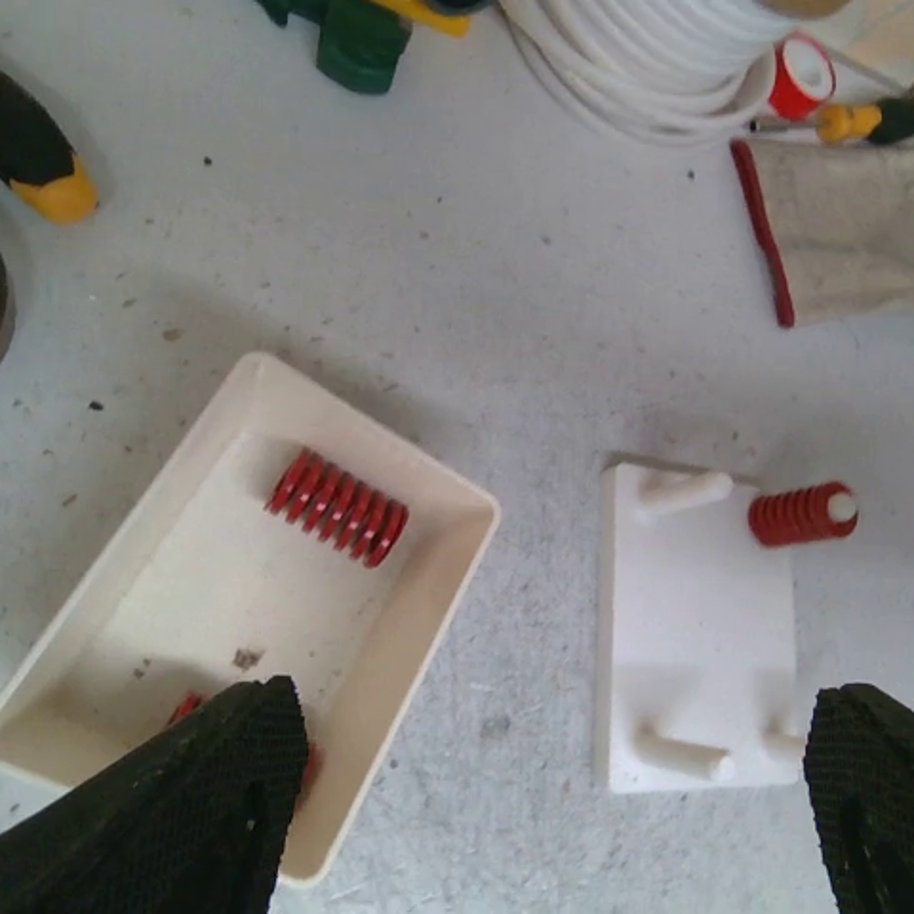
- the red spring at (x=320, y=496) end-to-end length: 0.05 m
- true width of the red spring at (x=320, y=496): 0.03 m
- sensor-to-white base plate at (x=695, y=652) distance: 0.38 m
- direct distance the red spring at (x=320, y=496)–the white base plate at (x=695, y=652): 0.20 m
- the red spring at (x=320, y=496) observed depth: 0.29 m
